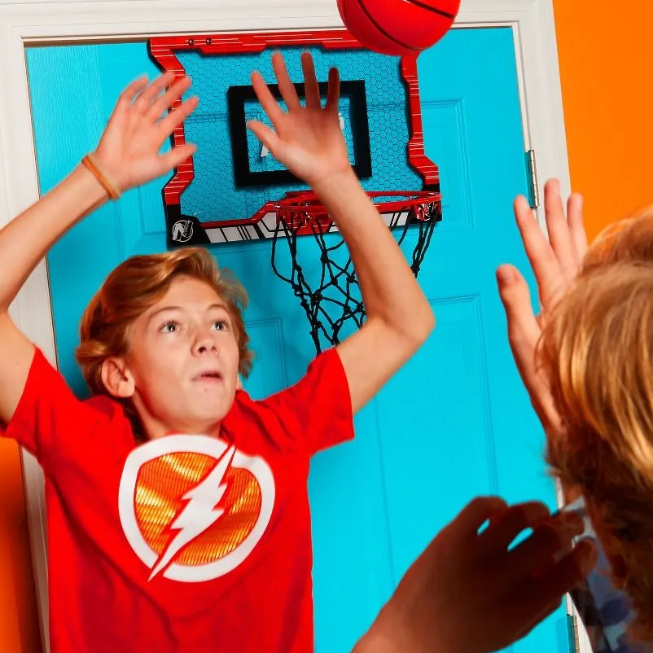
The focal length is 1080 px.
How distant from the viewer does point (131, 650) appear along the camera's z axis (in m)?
1.77

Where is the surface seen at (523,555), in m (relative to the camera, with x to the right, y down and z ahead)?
(0.13, 0.15, 0.70)

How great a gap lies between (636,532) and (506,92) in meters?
1.88

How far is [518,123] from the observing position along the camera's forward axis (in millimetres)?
2441

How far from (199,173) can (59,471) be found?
712 mm

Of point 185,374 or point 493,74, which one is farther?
point 493,74

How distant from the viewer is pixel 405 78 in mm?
2324

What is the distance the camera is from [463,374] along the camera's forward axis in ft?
7.78

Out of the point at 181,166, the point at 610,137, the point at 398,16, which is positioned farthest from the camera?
the point at 610,137

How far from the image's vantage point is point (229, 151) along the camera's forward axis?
7.25ft

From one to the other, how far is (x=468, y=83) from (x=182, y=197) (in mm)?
698

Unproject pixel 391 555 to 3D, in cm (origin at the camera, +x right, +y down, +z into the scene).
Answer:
(14, 49, 230)

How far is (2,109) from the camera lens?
2.06 meters

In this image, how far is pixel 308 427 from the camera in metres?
1.89

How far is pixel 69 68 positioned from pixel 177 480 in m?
0.85

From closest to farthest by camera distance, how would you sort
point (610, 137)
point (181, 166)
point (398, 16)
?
point (398, 16), point (181, 166), point (610, 137)

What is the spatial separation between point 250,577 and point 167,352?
403 millimetres

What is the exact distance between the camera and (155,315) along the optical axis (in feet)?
6.13

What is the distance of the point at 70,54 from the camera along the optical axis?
7.01 feet

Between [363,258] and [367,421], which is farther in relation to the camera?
[367,421]

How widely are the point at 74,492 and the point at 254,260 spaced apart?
662 millimetres

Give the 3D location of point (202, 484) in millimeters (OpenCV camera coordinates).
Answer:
(-212, 269, 1852)
